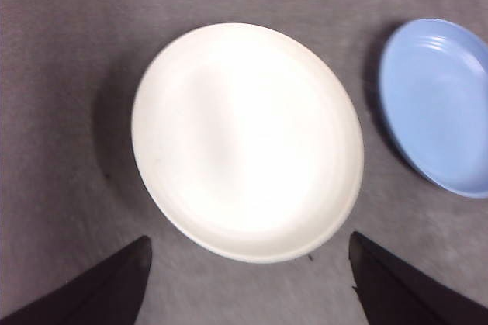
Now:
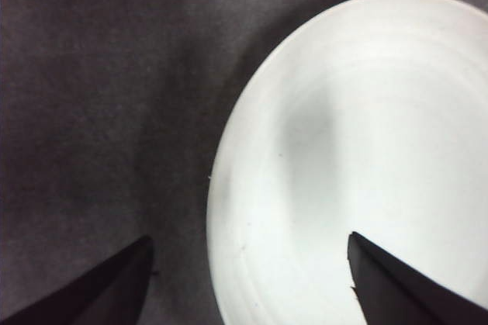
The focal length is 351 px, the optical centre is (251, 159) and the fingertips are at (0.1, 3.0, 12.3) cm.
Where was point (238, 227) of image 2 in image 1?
[154, 146]
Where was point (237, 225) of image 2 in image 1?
[153, 142]
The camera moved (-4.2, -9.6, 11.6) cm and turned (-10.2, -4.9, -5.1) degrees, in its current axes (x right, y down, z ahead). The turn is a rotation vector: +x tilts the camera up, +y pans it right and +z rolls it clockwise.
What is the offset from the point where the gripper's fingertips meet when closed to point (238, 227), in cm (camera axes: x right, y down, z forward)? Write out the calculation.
In image 1: (154, 146)
Lens distortion: small
Without the rotation = (154, 146) rotated by (10.2, 4.9, 5.1) degrees = (188, 76)
Parallax in y = 76 - 227 = -151 px
Pixels from centre = 76 - 159 = -83 px
Depth = (focal length × move down - pixels from centre × move ahead) / parallax = (351 × (-9.6) - (-83) × 11.6) / (-151) = (-3369.6 - (-962.8)) / (-151) = -2406.8 / (-151) = 15.9 cm
Right of the camera = (x - centre x) × depth / focal length = (238 - 251) × 15.9 / 351 = -0.6 cm
Down from the camera = (y - centre y) × depth / focal length = (227 - 159) × 15.9 / 351 = 3.1 cm
Offset = (right, down, depth) - fingertips = (-0.6, 3.1, 15.9) - (0.1, 3.0, 12.3) = (-0.7, 0.1, 3.6) cm
Between the fingers? no
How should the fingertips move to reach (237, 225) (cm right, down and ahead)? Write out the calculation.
In image 1: (153, 142)
Lens distortion: small
Without the rotation = (153, 142) rotated by (10.2, 4.9, 5.1) degrees = (187, 72)
Parallax in y = 72 - 225 = -153 px
Pixels from centre = 72 - 159 = -87 px
Depth = (focal length × move down - pixels from centre × move ahead) / parallax = (351 × (-9.6) - (-87) × 11.6) / (-153) = (-3369.6 - (-1009.2)) / (-153) = -2360.4 / (-153) = 15.4 cm
Right of the camera = (x - centre x) × depth / focal length = (237 - 251) × 15.4 / 351 = -0.6 cm
Down from the camera = (y - centre y) × depth / focal length = (225 - 159) × 15.4 / 351 = 2.9 cm
Offset = (right, down, depth) - fingertips = (-0.6, 2.9, 15.4) - (0.1, 3.0, 12.3) = (-0.7, -0.1, 3.1) cm
Between the fingers? no
